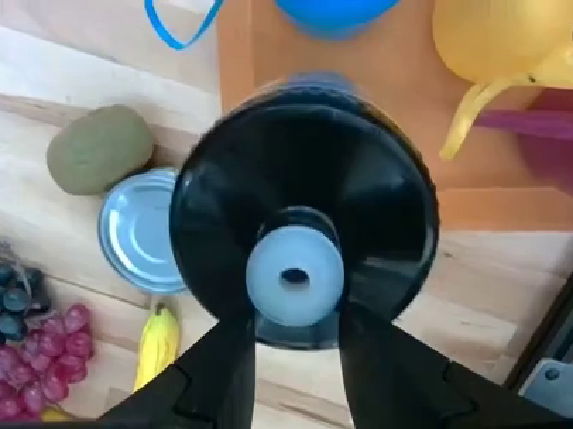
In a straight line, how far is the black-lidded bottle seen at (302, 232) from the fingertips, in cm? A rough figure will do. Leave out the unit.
3
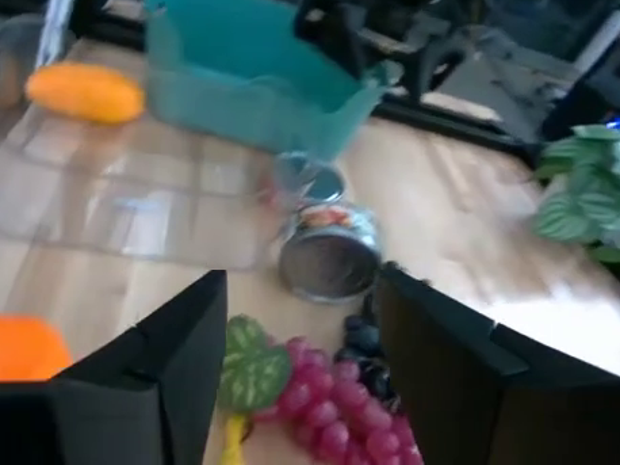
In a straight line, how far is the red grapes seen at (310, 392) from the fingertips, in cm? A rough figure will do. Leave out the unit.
18
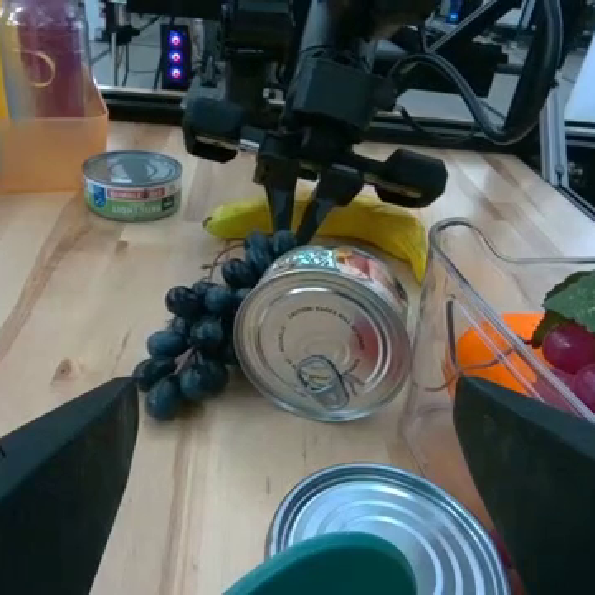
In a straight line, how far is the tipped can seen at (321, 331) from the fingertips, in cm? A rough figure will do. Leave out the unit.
14
